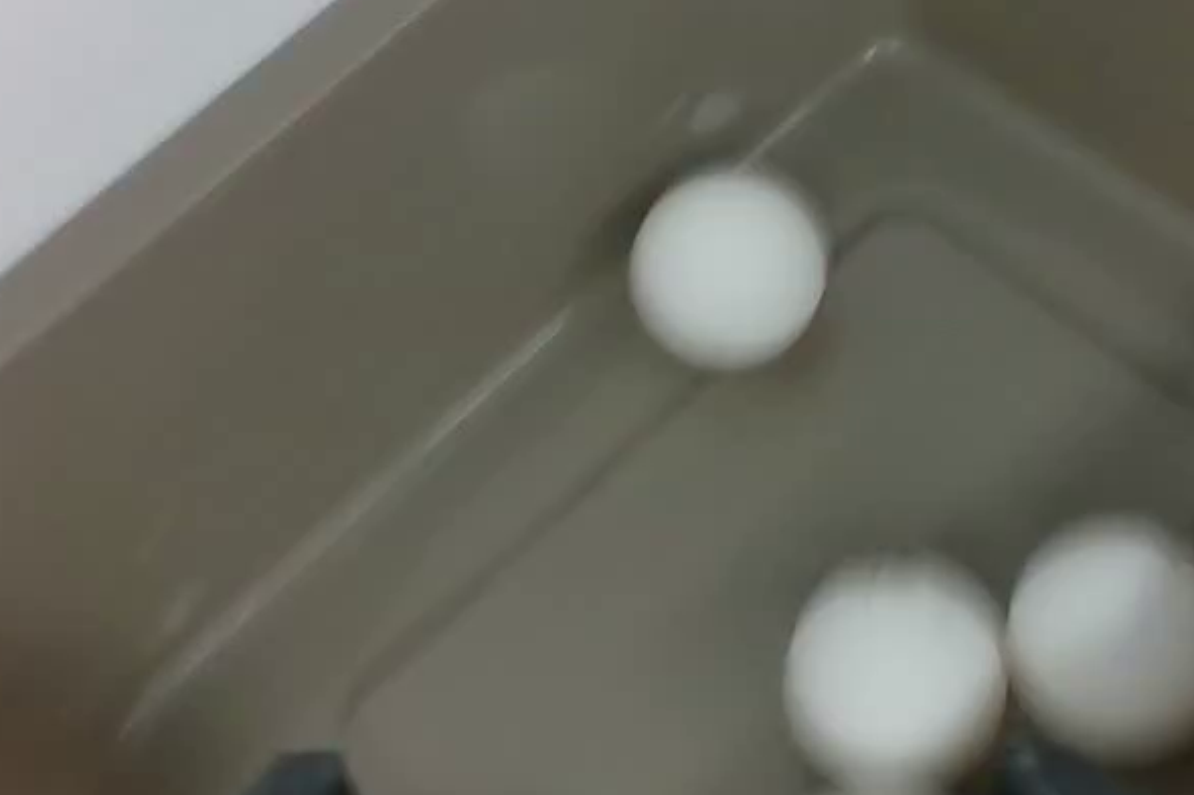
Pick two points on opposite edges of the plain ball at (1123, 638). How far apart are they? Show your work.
Actual span ≈ 4.3 cm
Opposite edges: (1123, 518), (1123, 765)
Apparent span = 765 - 518 = 247 px
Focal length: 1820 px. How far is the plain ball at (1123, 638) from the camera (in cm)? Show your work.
Depth = focal length × actual span / apparent span = 1820 × 4.3 / 247 = 31.7 cm
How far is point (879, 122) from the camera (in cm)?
40.8
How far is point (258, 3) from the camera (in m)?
0.315
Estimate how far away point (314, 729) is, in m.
0.364
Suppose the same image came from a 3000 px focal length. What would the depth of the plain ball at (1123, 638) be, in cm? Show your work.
Depth = focal length × actual span / apparent span = 3000 × 4.3 / 247 = 52.2 cm
